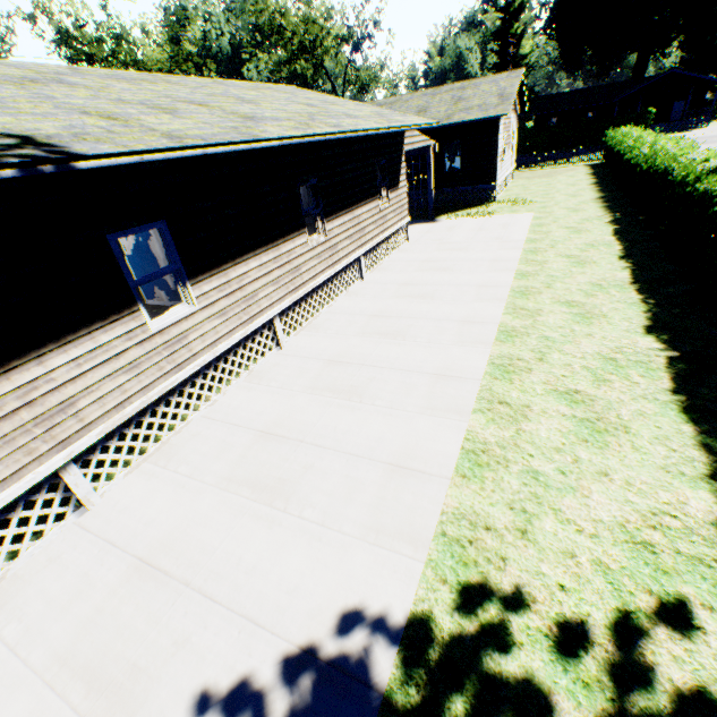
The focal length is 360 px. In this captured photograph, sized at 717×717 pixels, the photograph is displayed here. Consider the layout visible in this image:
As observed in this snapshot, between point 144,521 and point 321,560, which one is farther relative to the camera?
point 144,521

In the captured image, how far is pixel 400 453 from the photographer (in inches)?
222

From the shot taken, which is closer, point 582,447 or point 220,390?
point 582,447

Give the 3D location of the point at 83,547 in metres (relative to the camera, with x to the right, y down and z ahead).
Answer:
(-3.77, 2.59, 4.95)

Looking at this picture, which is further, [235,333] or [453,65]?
[453,65]

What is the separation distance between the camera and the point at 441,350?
8105mm

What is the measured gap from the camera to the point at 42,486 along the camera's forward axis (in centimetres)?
499

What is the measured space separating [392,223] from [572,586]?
13540mm

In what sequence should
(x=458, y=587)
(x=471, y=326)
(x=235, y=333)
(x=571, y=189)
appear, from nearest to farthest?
(x=458, y=587), (x=235, y=333), (x=471, y=326), (x=571, y=189)

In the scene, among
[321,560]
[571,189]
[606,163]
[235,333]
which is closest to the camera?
[321,560]

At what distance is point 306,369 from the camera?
8.20 meters

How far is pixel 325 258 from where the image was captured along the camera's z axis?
10.6 m

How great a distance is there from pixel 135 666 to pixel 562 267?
1305cm

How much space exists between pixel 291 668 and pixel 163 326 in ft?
17.1

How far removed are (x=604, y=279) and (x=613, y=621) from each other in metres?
9.41

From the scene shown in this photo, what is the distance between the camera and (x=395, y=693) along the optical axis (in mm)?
3203

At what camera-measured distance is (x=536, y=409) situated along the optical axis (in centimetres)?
607

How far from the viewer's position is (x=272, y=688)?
3.35m

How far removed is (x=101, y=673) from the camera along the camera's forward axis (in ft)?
11.9

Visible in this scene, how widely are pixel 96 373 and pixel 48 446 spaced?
1.13 meters

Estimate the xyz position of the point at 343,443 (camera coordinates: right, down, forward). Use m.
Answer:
(-0.24, 1.40, 5.99)

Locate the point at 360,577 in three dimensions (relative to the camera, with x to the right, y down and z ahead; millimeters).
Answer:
(26, 2476, 4102)

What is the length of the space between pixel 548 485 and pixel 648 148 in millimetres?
19893
